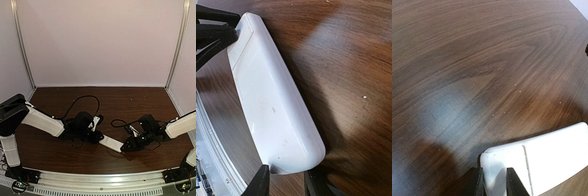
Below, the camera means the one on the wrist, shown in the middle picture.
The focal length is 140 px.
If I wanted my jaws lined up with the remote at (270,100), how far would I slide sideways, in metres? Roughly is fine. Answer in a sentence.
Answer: Laterally, the remote at (270,100) lies away from the gripper tips by 0.01 metres left.
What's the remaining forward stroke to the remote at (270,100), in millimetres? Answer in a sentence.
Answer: The remote at (270,100) lies ahead of the gripper tips, along the gripper axis, by 17 millimetres.
